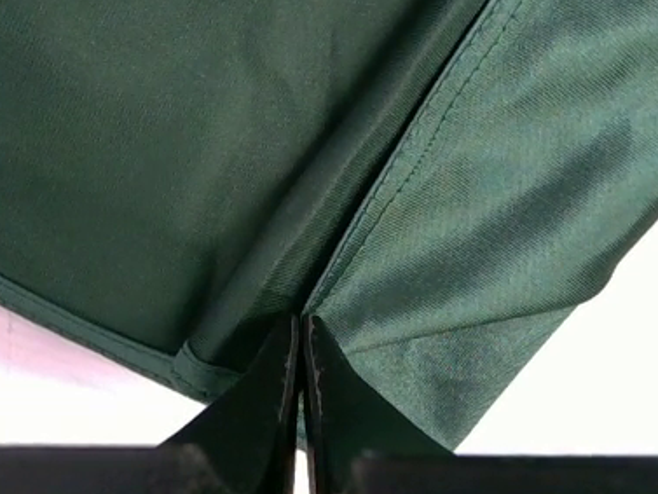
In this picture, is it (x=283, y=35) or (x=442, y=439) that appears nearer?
(x=283, y=35)

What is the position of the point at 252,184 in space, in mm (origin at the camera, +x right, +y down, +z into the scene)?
(-16, -13, 145)

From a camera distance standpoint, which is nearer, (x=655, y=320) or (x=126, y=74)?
(x=126, y=74)

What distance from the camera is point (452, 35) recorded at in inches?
5.49

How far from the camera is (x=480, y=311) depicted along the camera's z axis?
0.158 m

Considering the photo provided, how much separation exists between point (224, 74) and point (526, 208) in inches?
2.83

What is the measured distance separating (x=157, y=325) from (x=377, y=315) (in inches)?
1.92

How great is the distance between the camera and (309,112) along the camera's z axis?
14.5cm

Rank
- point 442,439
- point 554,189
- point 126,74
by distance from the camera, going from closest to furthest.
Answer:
point 126,74 → point 554,189 → point 442,439

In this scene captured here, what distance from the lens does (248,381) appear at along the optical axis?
105mm

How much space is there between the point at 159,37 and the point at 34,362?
75 millimetres

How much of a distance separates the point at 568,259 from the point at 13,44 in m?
0.126

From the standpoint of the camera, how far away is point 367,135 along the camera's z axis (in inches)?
5.54

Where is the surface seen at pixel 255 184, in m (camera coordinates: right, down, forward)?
(-0.016, -0.013, 0.146)

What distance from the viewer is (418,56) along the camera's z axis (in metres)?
0.139

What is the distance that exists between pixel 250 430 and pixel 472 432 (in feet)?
0.382

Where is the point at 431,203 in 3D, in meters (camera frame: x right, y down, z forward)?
(0.022, -0.009, 0.149)

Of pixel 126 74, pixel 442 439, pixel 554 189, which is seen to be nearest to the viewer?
pixel 126 74

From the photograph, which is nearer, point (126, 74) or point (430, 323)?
point (126, 74)

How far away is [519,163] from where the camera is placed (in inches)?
5.95

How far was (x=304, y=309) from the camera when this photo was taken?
147mm

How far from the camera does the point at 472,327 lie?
0.165 metres

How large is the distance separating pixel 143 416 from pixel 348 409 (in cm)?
8.3
